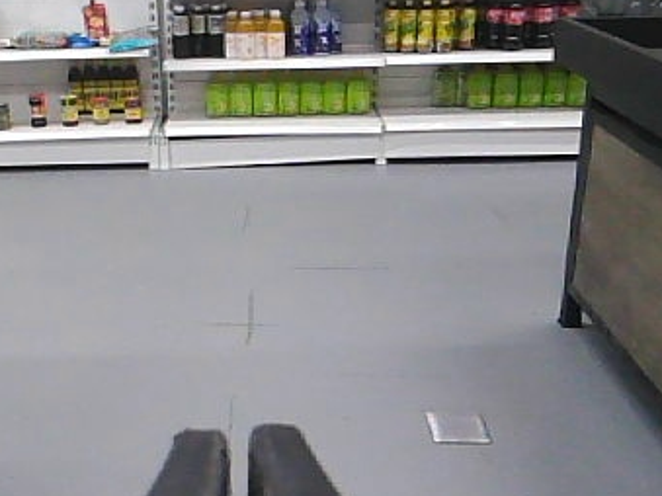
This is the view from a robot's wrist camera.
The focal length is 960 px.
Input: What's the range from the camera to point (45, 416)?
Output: Approximately 200.0 centimeters
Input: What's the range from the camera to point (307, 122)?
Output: Approximately 395.3 centimeters
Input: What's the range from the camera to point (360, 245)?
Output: Approximately 303.7 centimeters
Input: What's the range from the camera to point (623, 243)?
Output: Approximately 207.9 centimeters
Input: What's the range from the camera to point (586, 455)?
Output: Approximately 192.6 centimeters
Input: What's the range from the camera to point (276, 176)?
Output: Approximately 376.3 centimeters
